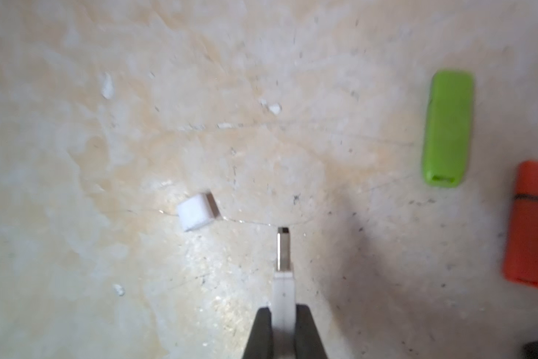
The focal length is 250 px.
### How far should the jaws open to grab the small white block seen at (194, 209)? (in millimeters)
20 millimeters

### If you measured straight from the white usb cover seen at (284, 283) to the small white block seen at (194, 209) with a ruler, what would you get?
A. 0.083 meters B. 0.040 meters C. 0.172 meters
A

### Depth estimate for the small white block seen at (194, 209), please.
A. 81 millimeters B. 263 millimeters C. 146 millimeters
C

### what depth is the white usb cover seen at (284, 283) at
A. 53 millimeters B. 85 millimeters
B

